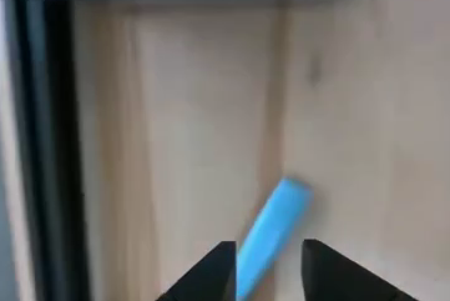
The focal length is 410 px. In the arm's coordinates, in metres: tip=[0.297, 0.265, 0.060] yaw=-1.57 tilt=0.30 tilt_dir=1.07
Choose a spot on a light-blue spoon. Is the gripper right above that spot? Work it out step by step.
Light-blue spoon: pixel (271, 216)
Where the gripper would land: (302, 204)
Error right in the picture ≈ -0.013 m
Error up in the picture ≈ -0.005 m
Picture right, in the arm's axes = (cos(yaw), sin(yaw)) = (cos(-1.57), sin(-1.57)) = (0.001, -1.000)
Picture up, in the arm's axes = (-sin(yaw), cos(yaw)) = (1.000, 0.001)
Move = error right × picture right + error up × picture up = -0.013 × (0.001, -1.000) + (-0.005) × (1.000, 0.001) = (-0.005, 0.013) m
New position = tip + move = (0.297, 0.265) + (-0.005, 0.013) = (0.292, 0.278) m
Distance to move = √((-0.005)² + 0.013²) = 0.014 m
Lined up (within 0.02 m)? 0.014 < 0.02, so yes
